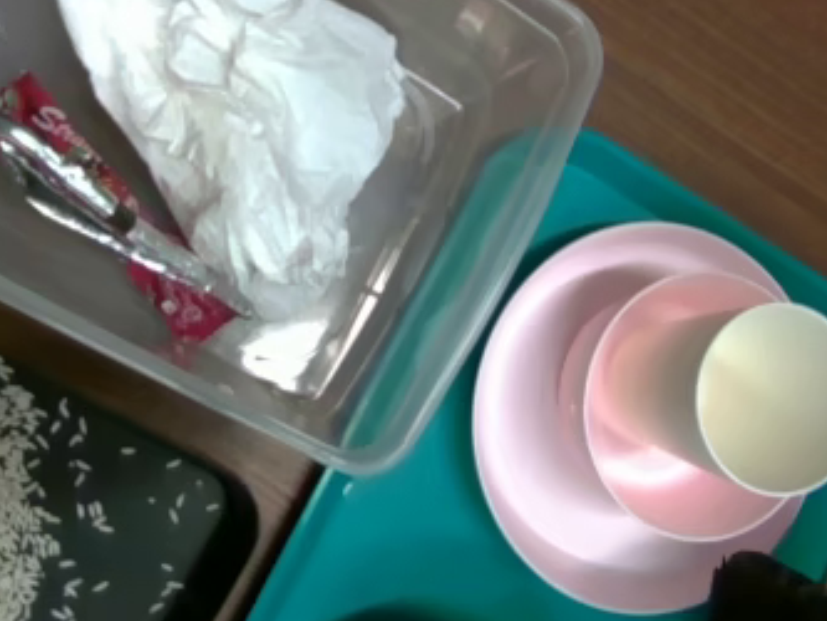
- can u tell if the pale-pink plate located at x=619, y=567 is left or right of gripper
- right
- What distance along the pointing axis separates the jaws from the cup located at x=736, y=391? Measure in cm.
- 20.6 cm
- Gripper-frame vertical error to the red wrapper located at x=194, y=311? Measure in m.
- down 0.084 m
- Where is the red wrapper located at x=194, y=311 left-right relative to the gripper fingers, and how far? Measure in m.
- left 0.057 m
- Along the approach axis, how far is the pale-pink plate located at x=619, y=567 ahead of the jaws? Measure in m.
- 0.225 m
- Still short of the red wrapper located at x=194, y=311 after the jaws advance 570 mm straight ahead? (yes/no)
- no
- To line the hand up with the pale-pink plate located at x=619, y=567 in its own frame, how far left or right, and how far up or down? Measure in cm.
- right 14.2 cm, down 21.9 cm
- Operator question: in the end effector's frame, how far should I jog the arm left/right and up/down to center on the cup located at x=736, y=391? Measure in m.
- right 0.165 m, down 0.105 m
